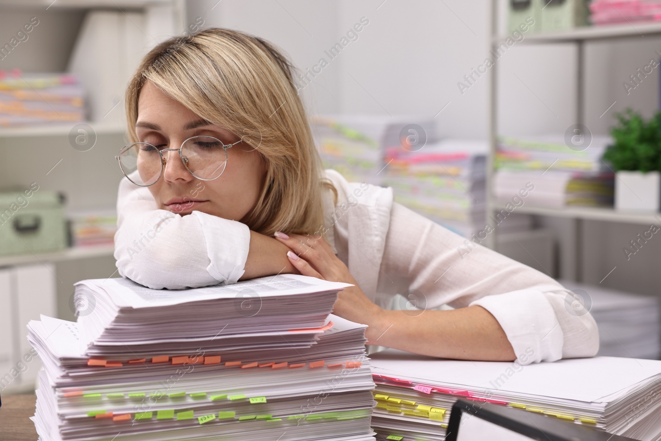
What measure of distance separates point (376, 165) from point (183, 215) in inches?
71.4

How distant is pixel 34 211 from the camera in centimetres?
220

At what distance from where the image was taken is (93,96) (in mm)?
2367

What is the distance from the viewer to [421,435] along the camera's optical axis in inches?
26.8

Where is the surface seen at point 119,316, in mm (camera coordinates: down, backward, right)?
(85, -544, -186)

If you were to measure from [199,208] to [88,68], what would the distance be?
1.82 meters

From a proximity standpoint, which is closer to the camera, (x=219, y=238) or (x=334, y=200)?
(x=219, y=238)

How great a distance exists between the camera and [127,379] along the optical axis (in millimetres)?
564

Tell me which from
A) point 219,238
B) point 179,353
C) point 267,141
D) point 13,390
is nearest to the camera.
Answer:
point 179,353

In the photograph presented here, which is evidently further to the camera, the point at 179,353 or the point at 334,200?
the point at 334,200

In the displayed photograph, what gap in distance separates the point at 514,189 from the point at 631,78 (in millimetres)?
546

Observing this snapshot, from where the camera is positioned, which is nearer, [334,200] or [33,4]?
[334,200]

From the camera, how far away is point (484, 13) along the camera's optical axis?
2.46 meters

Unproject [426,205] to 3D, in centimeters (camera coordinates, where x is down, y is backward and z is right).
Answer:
(-6, -243, 38)

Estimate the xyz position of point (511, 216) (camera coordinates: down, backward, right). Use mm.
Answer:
(-14, -2305, 678)

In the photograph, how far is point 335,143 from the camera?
2.79 metres

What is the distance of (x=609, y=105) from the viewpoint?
218 centimetres

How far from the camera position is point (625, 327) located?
6.13 feet

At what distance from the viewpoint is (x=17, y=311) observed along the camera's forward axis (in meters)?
2.18

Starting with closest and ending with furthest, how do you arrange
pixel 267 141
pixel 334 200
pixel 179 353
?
pixel 179 353
pixel 267 141
pixel 334 200

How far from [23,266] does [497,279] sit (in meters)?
1.85

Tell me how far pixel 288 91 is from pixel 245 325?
43cm

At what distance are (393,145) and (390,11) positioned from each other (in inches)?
29.8
